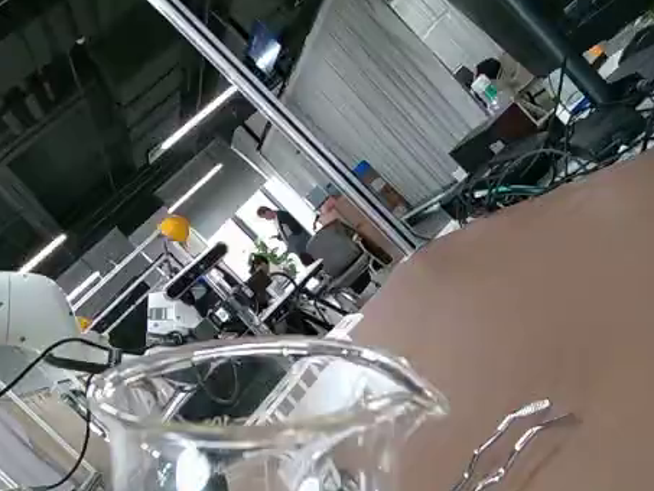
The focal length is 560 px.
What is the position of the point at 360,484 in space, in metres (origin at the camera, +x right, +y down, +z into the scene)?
(0.007, 0.049, 0.113)

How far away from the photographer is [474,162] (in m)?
1.281

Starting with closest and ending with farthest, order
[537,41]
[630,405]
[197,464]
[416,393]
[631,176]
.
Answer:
[197,464] → [416,393] → [630,405] → [631,176] → [537,41]

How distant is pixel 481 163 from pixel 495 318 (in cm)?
64.4

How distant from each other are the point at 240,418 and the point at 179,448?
0.194 ft

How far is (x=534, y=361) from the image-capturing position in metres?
0.495

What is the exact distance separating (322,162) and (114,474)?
4.015 feet

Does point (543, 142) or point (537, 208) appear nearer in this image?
point (537, 208)

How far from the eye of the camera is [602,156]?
2.680ft

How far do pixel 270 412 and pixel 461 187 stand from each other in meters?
1.115

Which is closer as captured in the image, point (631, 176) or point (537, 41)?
point (631, 176)

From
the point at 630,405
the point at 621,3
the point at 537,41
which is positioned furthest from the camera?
the point at 537,41

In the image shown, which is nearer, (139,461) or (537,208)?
(139,461)

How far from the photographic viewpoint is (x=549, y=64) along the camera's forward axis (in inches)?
43.39

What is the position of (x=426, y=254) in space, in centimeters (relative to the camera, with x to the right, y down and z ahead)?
(21.2, 2.1, 120.2)

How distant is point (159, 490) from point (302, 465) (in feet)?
0.096

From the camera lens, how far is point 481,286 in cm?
77.1

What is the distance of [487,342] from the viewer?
1.982 ft

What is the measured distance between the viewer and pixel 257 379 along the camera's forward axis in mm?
167

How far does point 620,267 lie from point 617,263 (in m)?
0.011

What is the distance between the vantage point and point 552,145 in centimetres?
96.3

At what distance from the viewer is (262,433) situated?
107 mm

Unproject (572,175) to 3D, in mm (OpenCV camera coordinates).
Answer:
(374, -106, 867)
